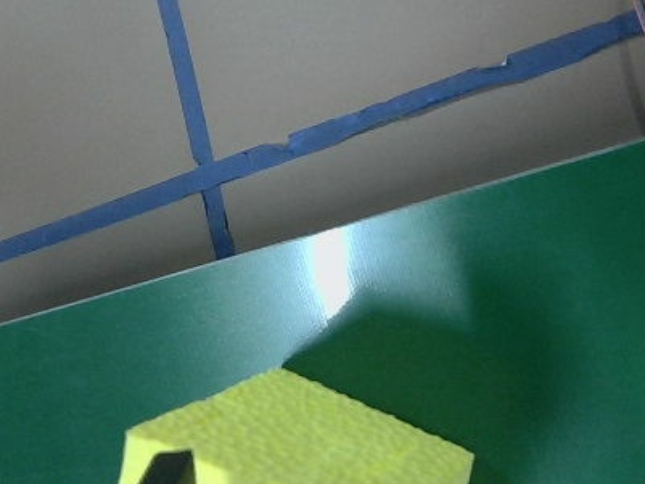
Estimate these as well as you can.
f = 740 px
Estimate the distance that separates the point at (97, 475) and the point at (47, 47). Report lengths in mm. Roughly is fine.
202mm.
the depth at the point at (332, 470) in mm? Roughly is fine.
171mm.
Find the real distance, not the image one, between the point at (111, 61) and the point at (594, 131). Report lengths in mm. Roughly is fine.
213mm.
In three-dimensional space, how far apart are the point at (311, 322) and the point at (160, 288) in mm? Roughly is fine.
55mm.
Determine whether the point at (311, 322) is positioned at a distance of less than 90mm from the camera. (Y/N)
N.
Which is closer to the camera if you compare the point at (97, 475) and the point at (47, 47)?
The point at (97, 475).
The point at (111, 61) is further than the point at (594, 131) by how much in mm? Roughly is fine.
100mm.
